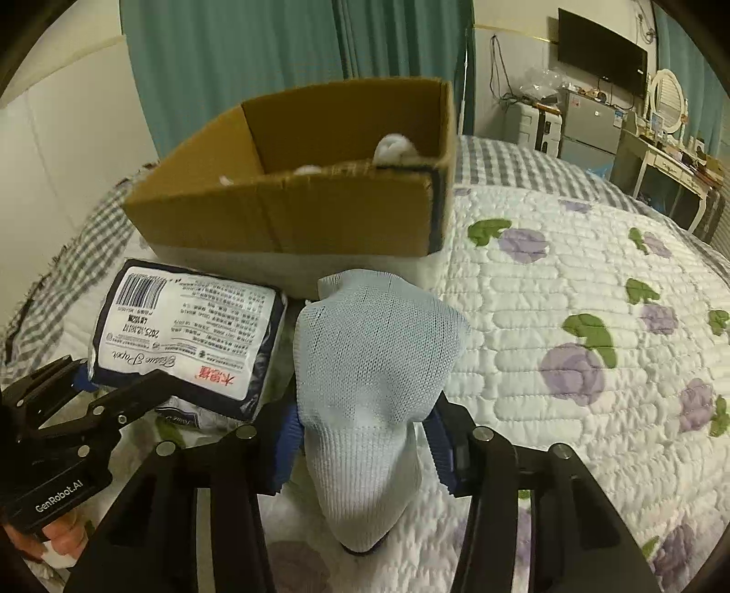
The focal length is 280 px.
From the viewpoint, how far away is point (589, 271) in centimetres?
17.2

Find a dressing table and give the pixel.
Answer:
[668,160]

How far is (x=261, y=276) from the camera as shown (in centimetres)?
16.2

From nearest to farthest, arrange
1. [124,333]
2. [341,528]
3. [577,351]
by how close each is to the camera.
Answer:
1. [341,528]
2. [124,333]
3. [577,351]

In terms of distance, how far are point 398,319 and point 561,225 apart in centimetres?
22.2

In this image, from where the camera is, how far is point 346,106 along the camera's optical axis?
0.224 meters

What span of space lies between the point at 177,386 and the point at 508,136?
1961 millimetres

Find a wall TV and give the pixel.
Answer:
(602, 50)

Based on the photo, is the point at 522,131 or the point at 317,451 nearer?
the point at 317,451

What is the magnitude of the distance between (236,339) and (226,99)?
115.0cm

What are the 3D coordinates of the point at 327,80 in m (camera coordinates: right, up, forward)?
(-0.233, 1.425, 1.349)

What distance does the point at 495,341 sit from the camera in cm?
15.9

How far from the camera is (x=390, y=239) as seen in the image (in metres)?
0.125

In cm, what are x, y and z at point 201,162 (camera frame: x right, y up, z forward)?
(-15.1, 13.4, 20.4)

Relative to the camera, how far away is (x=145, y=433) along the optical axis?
143 millimetres

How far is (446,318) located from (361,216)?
55 millimetres

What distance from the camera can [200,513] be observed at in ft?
0.374

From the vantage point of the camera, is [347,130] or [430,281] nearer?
[430,281]

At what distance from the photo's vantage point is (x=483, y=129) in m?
1.542

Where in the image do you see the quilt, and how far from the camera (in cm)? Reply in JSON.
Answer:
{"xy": [570, 329], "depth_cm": 14.7}
